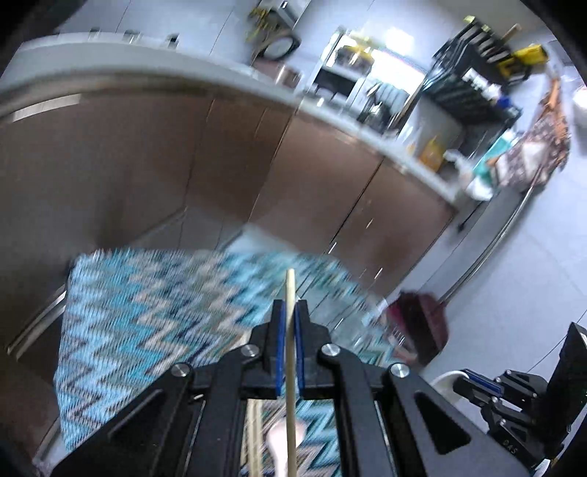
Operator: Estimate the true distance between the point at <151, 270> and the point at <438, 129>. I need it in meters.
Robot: Estimated: 1.672 m.
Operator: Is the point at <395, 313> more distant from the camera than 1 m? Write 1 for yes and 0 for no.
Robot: 0
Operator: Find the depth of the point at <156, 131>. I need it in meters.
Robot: Roughly 0.304 m from the viewpoint.
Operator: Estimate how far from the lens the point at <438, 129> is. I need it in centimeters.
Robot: 111.5 cm or so.
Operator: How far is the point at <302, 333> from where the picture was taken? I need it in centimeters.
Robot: 9.0 cm, roughly.
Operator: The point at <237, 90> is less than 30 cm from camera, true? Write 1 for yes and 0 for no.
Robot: 0
